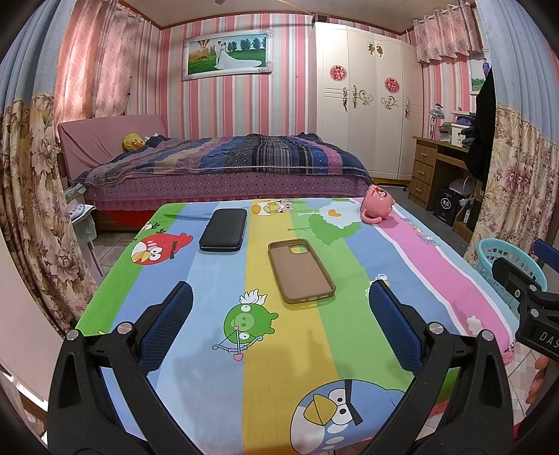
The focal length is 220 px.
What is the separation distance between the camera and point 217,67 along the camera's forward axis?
243.2cm

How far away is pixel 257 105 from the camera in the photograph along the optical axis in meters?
2.757

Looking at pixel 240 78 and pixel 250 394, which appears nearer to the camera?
pixel 250 394

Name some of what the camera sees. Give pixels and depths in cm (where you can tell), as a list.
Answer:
- bright cartoon-print cloth (280, 350): 20.9 cm
- white wardrobe (367, 102): 222.1 cm
- wooden desk (437, 165): 166.1 cm
- bed (224, 165): 118.9 cm
- brown phone case (299, 270): 33.3 cm
- turquoise plastic basket (485, 265)

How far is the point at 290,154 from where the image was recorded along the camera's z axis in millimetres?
1220

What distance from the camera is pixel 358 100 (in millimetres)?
2214

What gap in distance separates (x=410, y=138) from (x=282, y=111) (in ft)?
6.070

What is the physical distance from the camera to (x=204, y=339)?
21.6cm

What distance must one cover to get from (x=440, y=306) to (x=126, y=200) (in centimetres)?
162.6

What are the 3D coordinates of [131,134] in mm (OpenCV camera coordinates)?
(-1663, -983, 1858)

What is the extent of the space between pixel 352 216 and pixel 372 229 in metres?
0.073

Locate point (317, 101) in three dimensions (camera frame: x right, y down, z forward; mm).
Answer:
(444, -1418, 2222)

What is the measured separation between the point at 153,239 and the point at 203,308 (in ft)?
0.795

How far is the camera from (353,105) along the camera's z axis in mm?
2244

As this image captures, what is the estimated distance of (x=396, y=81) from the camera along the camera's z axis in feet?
6.812

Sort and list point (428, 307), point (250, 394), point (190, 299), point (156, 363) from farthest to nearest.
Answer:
point (428, 307)
point (250, 394)
point (190, 299)
point (156, 363)

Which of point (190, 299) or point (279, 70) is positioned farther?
point (279, 70)

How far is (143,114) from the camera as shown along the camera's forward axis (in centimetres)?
221.3
